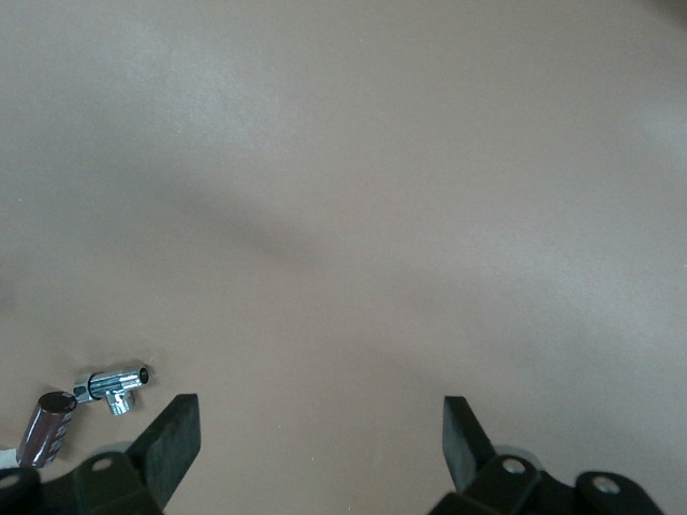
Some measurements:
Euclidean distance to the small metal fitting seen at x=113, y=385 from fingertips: 27.2 cm
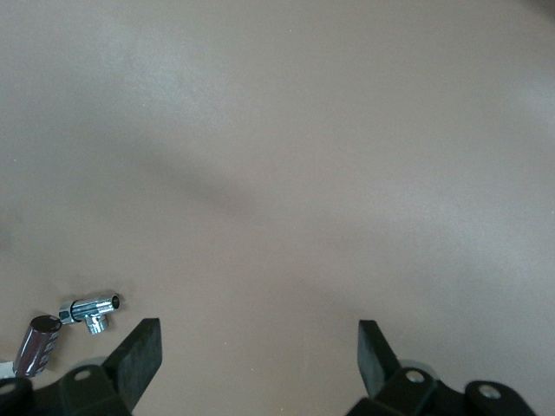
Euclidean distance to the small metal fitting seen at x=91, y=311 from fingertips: 27.3 cm
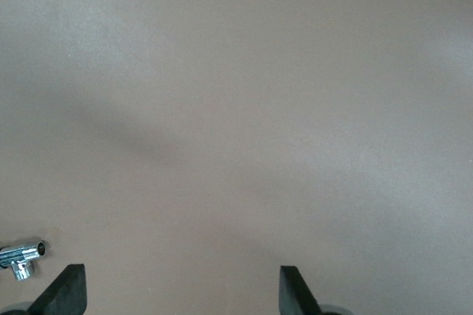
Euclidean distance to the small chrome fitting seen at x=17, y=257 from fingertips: 27.3 cm
